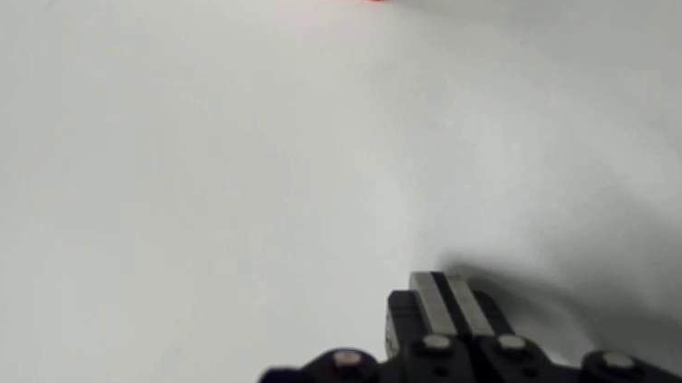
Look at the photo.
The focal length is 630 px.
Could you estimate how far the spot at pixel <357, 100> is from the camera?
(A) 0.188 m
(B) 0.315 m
A
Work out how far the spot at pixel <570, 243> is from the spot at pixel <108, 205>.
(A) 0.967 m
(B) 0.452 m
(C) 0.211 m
C
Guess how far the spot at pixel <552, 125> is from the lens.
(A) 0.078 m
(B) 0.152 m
B
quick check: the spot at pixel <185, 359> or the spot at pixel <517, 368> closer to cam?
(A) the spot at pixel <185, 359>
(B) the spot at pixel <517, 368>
B
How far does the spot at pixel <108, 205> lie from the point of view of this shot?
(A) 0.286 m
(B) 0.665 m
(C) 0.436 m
A
